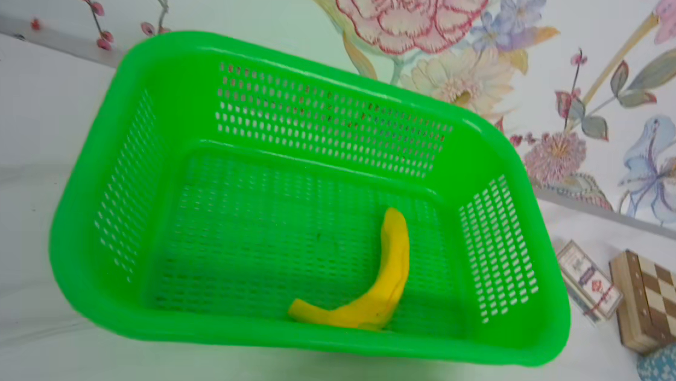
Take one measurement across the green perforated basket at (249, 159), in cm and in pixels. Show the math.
Actual span ≈ 37.6 cm
Edges: (70, 179), (539, 211)
Span in the image = √((539 − 70)² + (211 − 179)²) = 470 px
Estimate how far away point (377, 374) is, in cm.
35.5
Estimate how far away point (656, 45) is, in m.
0.467
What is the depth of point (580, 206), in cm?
60.9
